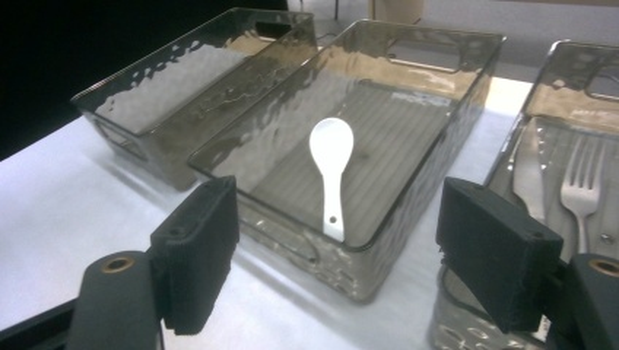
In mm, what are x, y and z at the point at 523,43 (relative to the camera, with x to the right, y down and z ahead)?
(910, -562, 1336)

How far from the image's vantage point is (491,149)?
29.4 centimetres

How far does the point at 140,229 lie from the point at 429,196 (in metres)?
0.261

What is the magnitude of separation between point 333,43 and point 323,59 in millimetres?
23

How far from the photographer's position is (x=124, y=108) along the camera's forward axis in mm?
395

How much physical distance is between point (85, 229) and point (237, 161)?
0.174 m

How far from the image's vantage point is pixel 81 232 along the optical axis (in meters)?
0.308

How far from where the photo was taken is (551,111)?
0.995ft

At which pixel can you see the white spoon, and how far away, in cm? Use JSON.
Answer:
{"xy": [330, 172], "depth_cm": 28.7}

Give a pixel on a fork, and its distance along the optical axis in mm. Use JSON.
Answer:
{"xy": [581, 188], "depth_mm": 250}

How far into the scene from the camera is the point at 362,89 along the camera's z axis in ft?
1.295

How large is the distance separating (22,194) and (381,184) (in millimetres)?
405

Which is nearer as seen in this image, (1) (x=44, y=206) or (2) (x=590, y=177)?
(2) (x=590, y=177)

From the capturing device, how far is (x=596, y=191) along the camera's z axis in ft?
0.806

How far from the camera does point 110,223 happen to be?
310mm

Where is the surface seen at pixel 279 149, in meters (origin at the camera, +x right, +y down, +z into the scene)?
(-0.030, -0.026, 0.323)

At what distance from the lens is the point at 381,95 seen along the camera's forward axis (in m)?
0.379

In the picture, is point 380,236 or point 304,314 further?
point 304,314

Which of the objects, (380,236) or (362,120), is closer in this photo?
(380,236)
